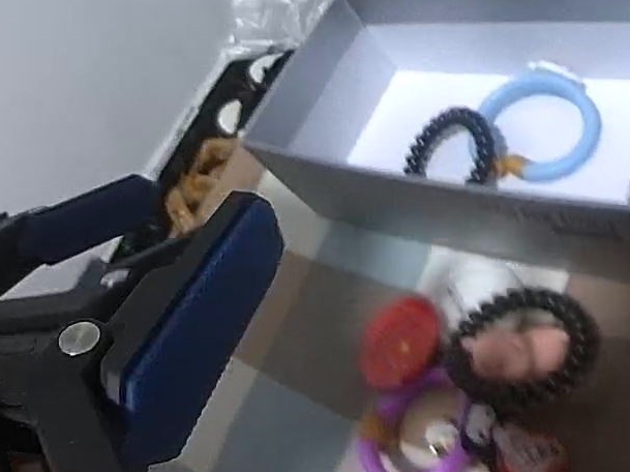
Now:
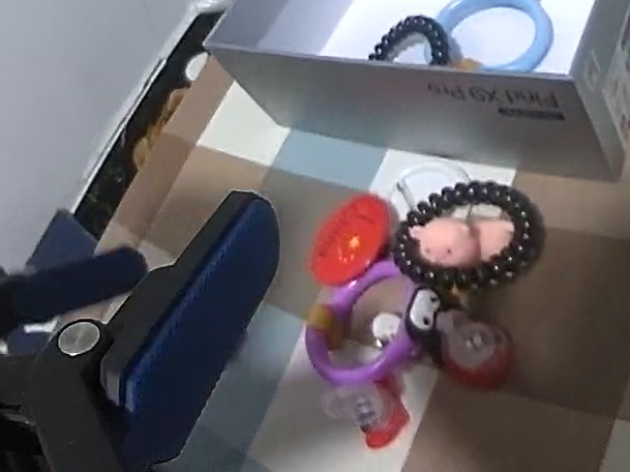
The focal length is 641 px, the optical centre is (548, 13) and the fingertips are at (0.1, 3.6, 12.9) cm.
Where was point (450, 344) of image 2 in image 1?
[506, 457]
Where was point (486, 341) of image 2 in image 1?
[543, 453]
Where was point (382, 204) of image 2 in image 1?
[431, 308]
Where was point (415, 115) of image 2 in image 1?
[463, 222]
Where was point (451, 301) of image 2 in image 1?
[507, 415]
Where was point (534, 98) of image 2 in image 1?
[591, 223]
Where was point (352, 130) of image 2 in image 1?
[396, 228]
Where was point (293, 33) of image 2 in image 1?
[331, 121]
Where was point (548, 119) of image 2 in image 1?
[605, 239]
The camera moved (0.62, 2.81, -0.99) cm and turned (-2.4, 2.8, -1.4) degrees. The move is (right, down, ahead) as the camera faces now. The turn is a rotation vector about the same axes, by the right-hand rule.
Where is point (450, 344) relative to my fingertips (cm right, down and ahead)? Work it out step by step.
In image 1: (506, 457)
Lens distortion: too large to triangulate
Depth by eye ≈ 18.2 cm
Right of the camera ≈ -3.1 cm
Down from the camera ≈ 10.5 cm
From the fingertips = (right, down, depth) - fingertips = (-3.1, 10.5, 18.2) - (0.1, 3.6, 12.9) = (-3.2, 6.9, 5.3) cm
Between the fingers? no
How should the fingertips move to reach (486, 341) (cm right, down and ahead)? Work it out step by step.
In image 1: (543, 453)
Lens distortion: too large to triangulate
Depth by eye ≈ 18.4 cm
Right of the camera ≈ -2.0 cm
Down from the camera ≈ 10.4 cm
From the fingertips = (right, down, depth) - fingertips = (-2.0, 10.4, 18.4) - (0.1, 3.6, 12.9) = (-2.1, 6.8, 5.5) cm
Between the fingers? no
